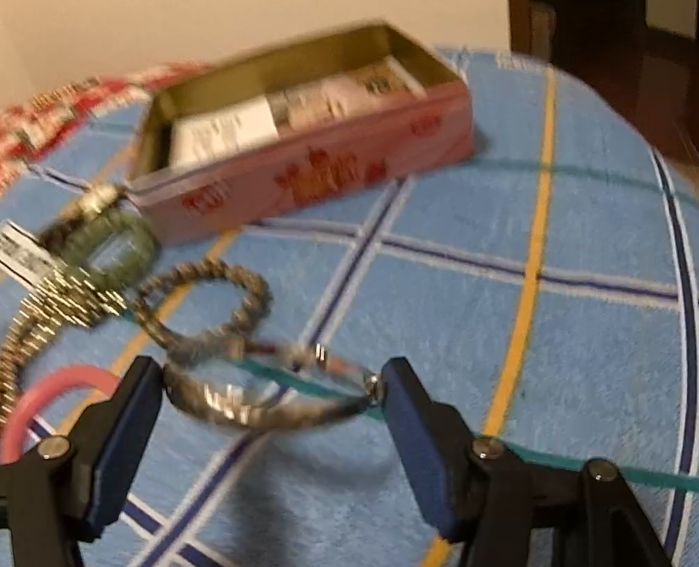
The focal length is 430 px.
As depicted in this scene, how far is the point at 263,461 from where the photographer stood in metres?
0.14

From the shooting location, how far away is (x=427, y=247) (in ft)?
0.66

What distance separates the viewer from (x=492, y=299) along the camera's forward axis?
17.5cm

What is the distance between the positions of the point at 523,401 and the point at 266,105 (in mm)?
292

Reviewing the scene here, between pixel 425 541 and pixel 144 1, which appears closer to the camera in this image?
pixel 425 541

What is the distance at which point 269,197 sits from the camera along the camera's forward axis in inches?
8.89

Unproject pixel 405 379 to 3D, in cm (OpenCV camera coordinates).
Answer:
(1.5, 2.5, 10.8)

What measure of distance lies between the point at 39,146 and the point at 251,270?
1.355 feet

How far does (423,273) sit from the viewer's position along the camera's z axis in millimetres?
192

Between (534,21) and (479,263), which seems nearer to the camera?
(479,263)

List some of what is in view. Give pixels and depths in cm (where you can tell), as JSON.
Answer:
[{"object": "silver metal bangle", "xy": [272, 401]}, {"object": "open pink rectangular tin", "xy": [313, 173], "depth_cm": 22.2}]

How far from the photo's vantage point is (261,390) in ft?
0.54

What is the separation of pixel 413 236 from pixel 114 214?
0.626 feet

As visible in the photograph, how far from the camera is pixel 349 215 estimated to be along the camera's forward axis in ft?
0.74

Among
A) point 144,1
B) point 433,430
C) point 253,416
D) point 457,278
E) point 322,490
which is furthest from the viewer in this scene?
point 144,1

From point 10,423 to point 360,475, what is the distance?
0.562 feet

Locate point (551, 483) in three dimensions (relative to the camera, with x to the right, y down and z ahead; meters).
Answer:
(0.045, 0.042, 0.076)

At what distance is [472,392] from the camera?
15.0 cm
